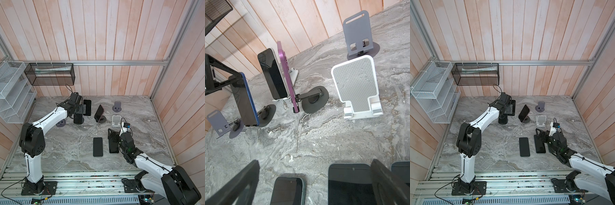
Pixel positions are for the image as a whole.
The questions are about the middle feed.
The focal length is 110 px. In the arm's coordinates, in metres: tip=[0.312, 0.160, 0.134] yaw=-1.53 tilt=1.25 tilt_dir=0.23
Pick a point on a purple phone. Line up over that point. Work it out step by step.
Purple phone: at (287, 76)
Going straight down, the gripper lands at: (352, 185)
Offset right in the picture ≈ -0.057 m
Offset up in the picture ≈ 0.155 m
Picture right, in the arm's axes = (cos(yaw), sin(yaw)) = (cos(-1.53), sin(-1.53)) = (0.041, -0.999)
Picture up, in the arm's axes = (-sin(yaw), cos(yaw)) = (0.999, 0.041)
Move = offset right * picture right + offset up * picture up = -0.057 * (0.041, -0.999) + 0.155 * (0.999, 0.041) = (0.153, 0.063) m
Target = tip + move = (0.312, 0.160) + (0.153, 0.063) = (0.465, 0.223) m
Length of the move = sqrt(0.153^2 + 0.063^2) = 0.165 m
Lined up already (within 0.02 m)? 0.165 >= 0.02, so no
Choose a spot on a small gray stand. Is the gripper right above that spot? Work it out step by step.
Small gray stand: at (219, 122)
Going straight down, the gripper lands at: (352, 185)
Offset right in the picture ≈ -0.400 m
Offset up in the picture ≈ 0.192 m
Picture right, in the arm's axes = (cos(yaw), sin(yaw)) = (cos(-1.53), sin(-1.53)) = (0.041, -0.999)
Picture up, in the arm's axes = (-sin(yaw), cos(yaw)) = (0.999, 0.041)
Move = offset right * picture right + offset up * picture up = -0.400 * (0.041, -0.999) + 0.192 * (0.999, 0.041) = (0.175, 0.407) m
Target = tip + move = (0.312, 0.160) + (0.175, 0.407) = (0.487, 0.567) m
Length of the move = sqrt(0.175^2 + 0.407^2) = 0.443 m
Lined up (within 0.02 m)? 0.443 >= 0.02, so no
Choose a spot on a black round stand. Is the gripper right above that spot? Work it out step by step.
Black round stand: at (315, 102)
Going straight down, the gripper lands at: (352, 185)
Offset right in the picture ≈ -0.059 m
Offset up in the picture ≈ 0.180 m
Picture right, in the arm's axes = (cos(yaw), sin(yaw)) = (cos(-1.53), sin(-1.53)) = (0.041, -0.999)
Picture up, in the arm's axes = (-sin(yaw), cos(yaw)) = (0.999, 0.041)
Move = offset right * picture right + offset up * picture up = -0.059 * (0.041, -0.999) + 0.180 * (0.999, 0.041) = (0.177, 0.066) m
Target = tip + move = (0.312, 0.160) + (0.177, 0.066) = (0.489, 0.226) m
Length of the move = sqrt(0.177^2 + 0.066^2) = 0.189 m
Lined up (within 0.02 m)? 0.189 >= 0.02, so no
